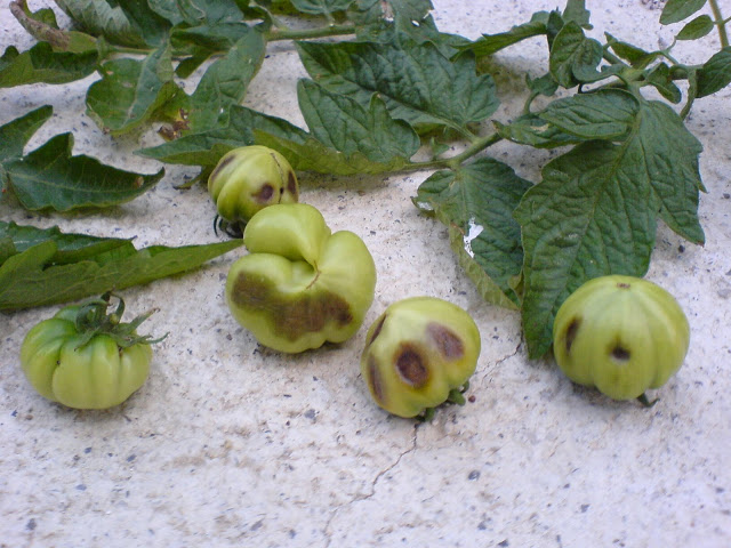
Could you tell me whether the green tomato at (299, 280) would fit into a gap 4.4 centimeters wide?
nope

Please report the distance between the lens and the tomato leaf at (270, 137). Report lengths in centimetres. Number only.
60.7

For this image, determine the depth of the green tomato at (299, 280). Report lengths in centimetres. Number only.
53.5

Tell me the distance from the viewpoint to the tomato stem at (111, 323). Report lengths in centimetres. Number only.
53.1

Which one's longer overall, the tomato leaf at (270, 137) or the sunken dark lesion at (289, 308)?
tomato leaf

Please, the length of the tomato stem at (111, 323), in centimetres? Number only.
3.7

